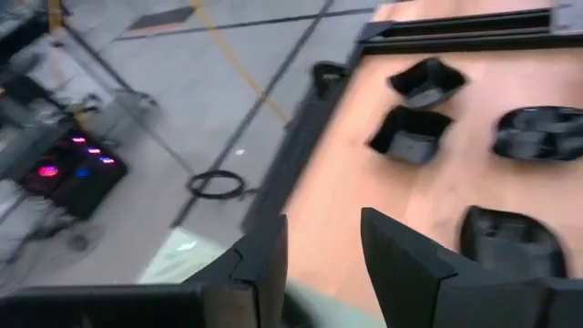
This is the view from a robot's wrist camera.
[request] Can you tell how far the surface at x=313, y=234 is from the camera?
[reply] 0.38m
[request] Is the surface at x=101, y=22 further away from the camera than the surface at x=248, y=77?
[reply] yes
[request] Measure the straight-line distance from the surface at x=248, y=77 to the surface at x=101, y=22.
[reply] 4.07m
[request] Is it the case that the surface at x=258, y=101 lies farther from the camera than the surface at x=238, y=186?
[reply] yes
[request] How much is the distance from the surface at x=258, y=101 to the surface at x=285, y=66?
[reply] 0.38m
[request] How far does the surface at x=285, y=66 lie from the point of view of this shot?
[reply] 2.22m
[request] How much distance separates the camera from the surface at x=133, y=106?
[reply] 2.44m
